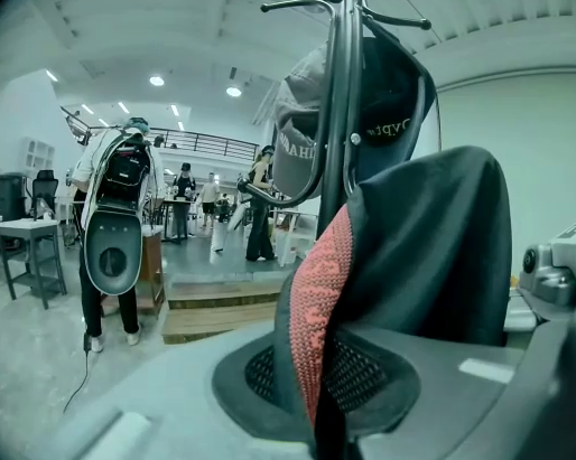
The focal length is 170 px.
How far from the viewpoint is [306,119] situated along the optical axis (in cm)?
20.0

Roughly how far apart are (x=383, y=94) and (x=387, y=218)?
0.164 meters

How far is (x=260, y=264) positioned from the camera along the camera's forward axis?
2.262 m

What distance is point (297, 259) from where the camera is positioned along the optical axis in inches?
103.22

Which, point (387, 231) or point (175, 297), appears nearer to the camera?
point (387, 231)

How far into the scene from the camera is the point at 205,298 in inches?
57.57

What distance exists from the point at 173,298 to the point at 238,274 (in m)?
0.743

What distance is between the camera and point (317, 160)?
0.597 ft

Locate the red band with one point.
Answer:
(318, 310)

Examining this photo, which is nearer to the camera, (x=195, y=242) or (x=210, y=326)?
(x=210, y=326)

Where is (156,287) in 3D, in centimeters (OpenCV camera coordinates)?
(-121.3, 50.9, 132.2)

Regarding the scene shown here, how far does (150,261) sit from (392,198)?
165.9cm

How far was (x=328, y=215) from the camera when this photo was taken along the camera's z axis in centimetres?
17.6

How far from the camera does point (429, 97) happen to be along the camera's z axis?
131mm

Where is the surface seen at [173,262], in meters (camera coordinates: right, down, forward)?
(-1.528, 0.419, 2.035)

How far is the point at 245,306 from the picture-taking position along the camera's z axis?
1.561 meters

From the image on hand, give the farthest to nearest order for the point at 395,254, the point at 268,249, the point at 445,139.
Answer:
1. the point at 268,249
2. the point at 445,139
3. the point at 395,254

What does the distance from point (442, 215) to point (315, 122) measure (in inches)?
7.39
